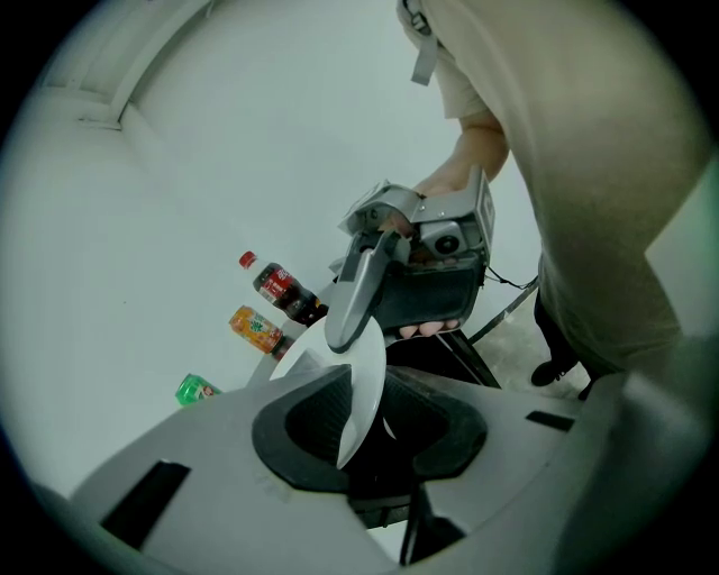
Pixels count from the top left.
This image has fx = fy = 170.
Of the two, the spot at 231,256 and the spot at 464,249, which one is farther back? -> The more distant is the spot at 231,256.
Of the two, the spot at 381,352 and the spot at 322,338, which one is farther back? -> The more distant is the spot at 322,338.
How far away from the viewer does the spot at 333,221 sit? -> Somewhere near 64.1 centimeters.
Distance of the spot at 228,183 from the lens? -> Its depth is about 52.8 centimeters.
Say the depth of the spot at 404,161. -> Roughly 57.1 centimeters from the viewpoint.
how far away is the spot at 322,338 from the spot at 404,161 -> Just about 71.1 centimeters.
